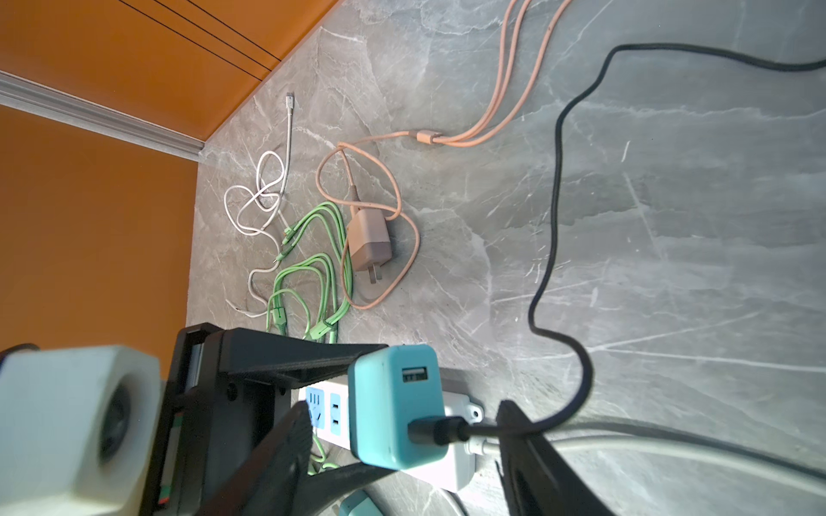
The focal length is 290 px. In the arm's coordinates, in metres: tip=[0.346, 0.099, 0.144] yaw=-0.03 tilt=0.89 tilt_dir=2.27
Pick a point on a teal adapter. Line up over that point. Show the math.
Teal adapter: at (394, 380)
Spot straight below the gripper: (448, 397)
Offset right in the picture: about -0.014 m
Offset up in the picture: about 0.008 m
Picture right, in the arm's axes = (cos(yaw), sin(yaw)) = (cos(-0.03), sin(-0.03)) = (1.000, -0.030)
Picture up, in the arm's axes = (-sin(yaw), cos(yaw)) = (0.030, 1.000)
Move = offset right * picture right + offset up * picture up = -0.014 * (1.000, -0.030) + 0.008 * (0.030, 1.000) = (-0.014, 0.008) m
New position = tip + move = (0.346, 0.099) + (-0.014, 0.008) = (0.332, 0.107) m
Distance to move = sqrt((-0.014)^2 + 0.008^2) = 0.016 m
Lined up before moving (within 0.02 m)? 0.016 < 0.02, so yes
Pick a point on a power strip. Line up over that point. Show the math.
Power strip: at (448, 474)
Spot straight below the gripper: (448, 397)
Offset right in the picture: about -0.048 m
Offset up in the picture: about -0.070 m
Picture right, in the arm's axes = (cos(yaw), sin(yaw)) = (cos(-0.03), sin(-0.03)) = (1.000, -0.030)
Picture up, in the arm's axes = (-sin(yaw), cos(yaw)) = (0.030, 1.000)
Move = offset right * picture right + offset up * picture up = -0.048 * (1.000, -0.030) + (-0.070) * (0.030, 1.000) = (-0.050, -0.069) m
New position = tip + move = (0.346, 0.099) + (-0.050, -0.069) = (0.296, 0.030) m
Distance to move = sqrt((-0.050)^2 + (-0.069)^2) = 0.085 m
Lined up before moving (within 0.02 m)? 0.085 >= 0.02, so no
